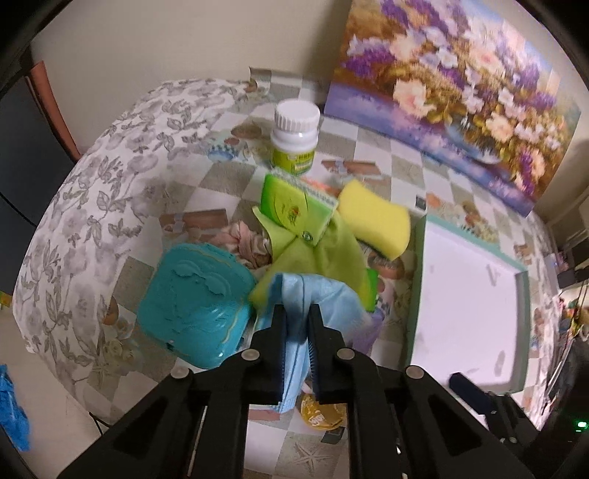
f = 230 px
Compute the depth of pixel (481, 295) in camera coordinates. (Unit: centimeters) 25.8
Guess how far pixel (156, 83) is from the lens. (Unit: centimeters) 43.9
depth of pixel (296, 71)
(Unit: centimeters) 39.8
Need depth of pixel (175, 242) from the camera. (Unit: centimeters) 25.0
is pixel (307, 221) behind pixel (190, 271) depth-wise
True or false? True
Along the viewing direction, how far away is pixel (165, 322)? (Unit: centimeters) 13.5
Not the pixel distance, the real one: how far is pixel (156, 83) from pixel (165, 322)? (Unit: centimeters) 71.5
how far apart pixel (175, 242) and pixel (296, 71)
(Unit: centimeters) 45.9
